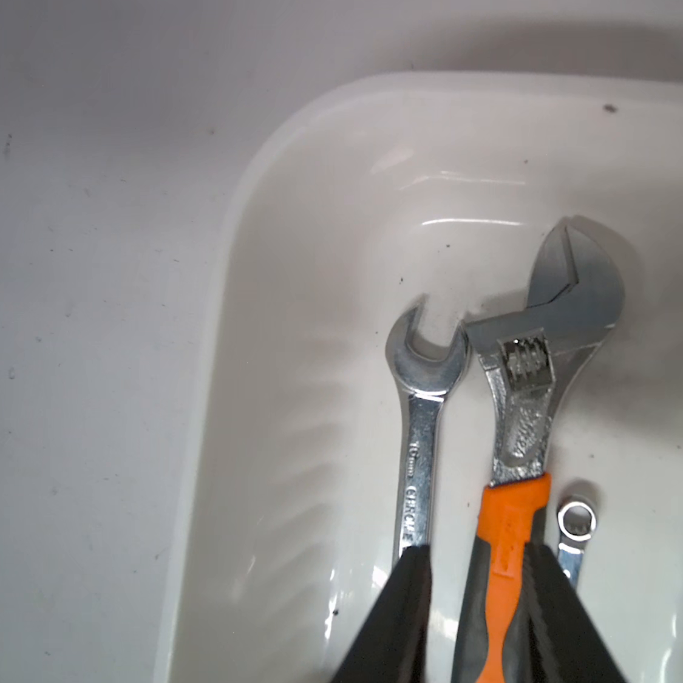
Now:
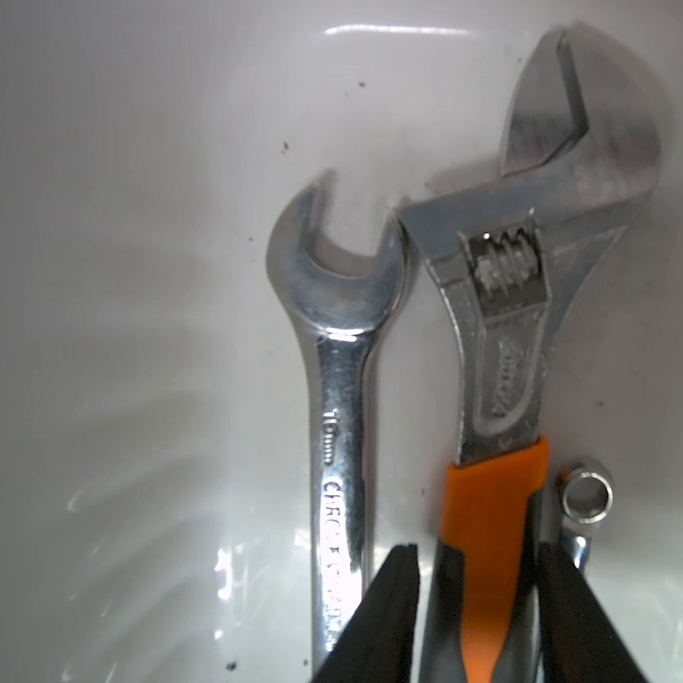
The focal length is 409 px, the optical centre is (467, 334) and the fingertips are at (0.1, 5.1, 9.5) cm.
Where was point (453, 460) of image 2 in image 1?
[488, 483]
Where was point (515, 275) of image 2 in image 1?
[531, 367]
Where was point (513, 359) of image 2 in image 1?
[529, 419]
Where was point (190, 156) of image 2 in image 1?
[348, 284]
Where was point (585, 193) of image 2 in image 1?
[575, 321]
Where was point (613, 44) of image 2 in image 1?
[600, 228]
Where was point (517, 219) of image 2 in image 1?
[533, 333]
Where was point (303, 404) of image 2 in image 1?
[399, 437]
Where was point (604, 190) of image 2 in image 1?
[587, 319]
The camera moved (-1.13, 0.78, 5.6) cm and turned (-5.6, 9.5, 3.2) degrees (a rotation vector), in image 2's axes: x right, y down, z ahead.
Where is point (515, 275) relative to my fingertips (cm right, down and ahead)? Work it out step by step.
Match in image 1: (531, 367)
Lens distortion: small
Corrected for the turn = (531, 367) rotated by (5.6, -9.5, -3.2) degrees = (463, 325)
Parallax in x = 463 - 515 = -52 px
Pixels from centre = 463 - 467 = -4 px
Depth = (focal length * move right - pixels from centre * move ahead) / parallax = (409 * (-1.13) - (-4) * 5.6) / (-52) = (-462.17 - (-22.4)) / (-52) = -439.77 / (-52) = 8.5 cm
Right of the camera = (x - centre x) * depth / focal length = (515 - 467) * 8.5 / 409 = 1.0 cm
Down from the camera = (y - centre y) * depth / focal length = (275 - 334) * 8.5 / 409 = -1.2 cm
From the fingertips = (right, down, depth) - fingertips = (1.0, -1.2, 8.5) - (0.1, 5.1, 9.5) = (0.9, -6.3, -1.0) cm
Between the fingers? no
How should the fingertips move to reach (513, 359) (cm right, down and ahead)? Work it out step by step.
Match in image 1: (529, 419)
Lens distortion: small
Corrected for the turn = (529, 419) rotated by (5.6, -9.5, -3.2) degrees = (464, 376)
Parallax in x = 464 - 513 = -49 px
Pixels from centre = 464 - 467 = -3 px
Depth = (focal length * move right - pixels from centre * move ahead) / parallax = (409 * (-1.13) - (-3) * 5.6) / (-49) = (-462.17 - (-16.8)) / (-49) = -445.37 / (-49) = 9.1 cm
Right of the camera = (x - centre x) * depth / focal length = (513 - 467) * 9.1 / 409 = 1.0 cm
Down from the camera = (y - centre y) * depth / focal length = (359 - 334) * 9.1 / 409 = 0.6 cm
From the fingertips = (right, down, depth) - fingertips = (1.0, 0.6, 9.1) - (0.1, 5.1, 9.5) = (0.9, -4.5, -0.4) cm
Between the fingers? no
